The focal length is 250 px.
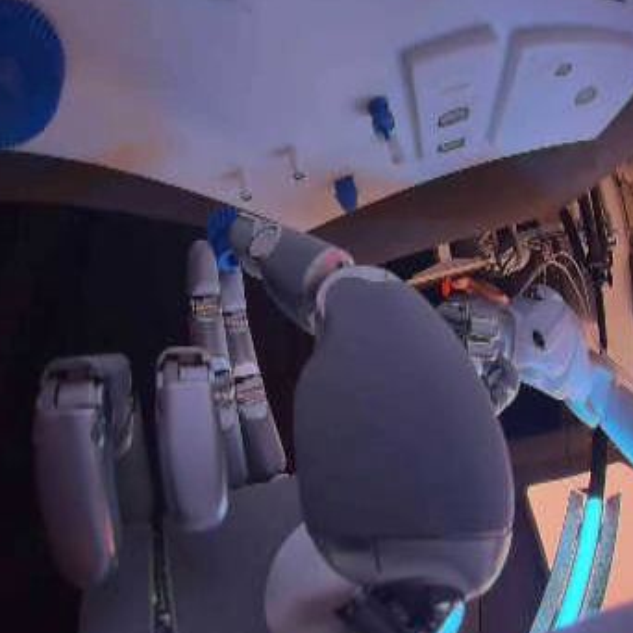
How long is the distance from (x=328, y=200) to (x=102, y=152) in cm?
21.1

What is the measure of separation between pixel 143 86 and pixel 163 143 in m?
0.041

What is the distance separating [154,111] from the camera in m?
0.096

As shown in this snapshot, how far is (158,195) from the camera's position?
167mm

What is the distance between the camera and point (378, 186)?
24.9 centimetres

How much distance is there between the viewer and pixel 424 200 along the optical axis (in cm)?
31.2

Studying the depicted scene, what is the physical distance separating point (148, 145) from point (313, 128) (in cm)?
10.5

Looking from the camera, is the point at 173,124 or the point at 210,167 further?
the point at 210,167

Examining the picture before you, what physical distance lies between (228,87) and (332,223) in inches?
9.51

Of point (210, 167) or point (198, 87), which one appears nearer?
point (198, 87)

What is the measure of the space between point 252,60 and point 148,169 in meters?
0.093

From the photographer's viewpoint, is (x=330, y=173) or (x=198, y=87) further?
(x=330, y=173)

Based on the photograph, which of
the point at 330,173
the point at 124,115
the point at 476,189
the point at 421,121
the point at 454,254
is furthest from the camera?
the point at 454,254

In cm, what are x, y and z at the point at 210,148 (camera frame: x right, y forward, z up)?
(-6.7, 13.9, 8.8)

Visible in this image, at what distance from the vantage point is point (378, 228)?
396 millimetres

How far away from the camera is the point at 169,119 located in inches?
4.14

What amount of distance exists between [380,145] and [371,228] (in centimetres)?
21.4

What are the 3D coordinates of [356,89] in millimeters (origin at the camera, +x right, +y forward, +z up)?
(26, 124, 106)

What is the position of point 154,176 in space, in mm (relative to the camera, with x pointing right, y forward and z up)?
(-111, 141, 81)

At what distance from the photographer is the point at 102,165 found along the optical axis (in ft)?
0.359

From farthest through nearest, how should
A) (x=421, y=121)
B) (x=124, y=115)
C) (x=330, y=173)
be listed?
(x=330, y=173) > (x=421, y=121) > (x=124, y=115)

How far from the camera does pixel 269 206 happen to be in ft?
0.782

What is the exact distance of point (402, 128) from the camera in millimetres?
163
